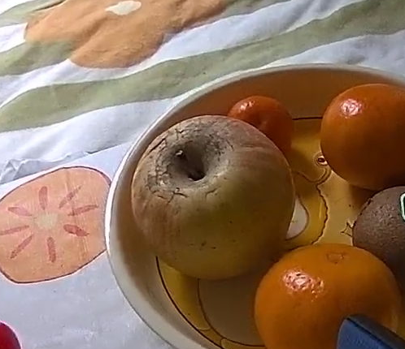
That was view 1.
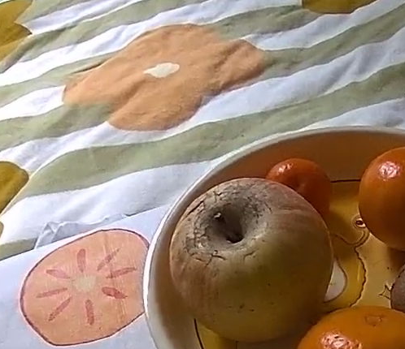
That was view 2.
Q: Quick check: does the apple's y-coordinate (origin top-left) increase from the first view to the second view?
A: yes
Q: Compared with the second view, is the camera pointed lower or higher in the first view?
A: lower
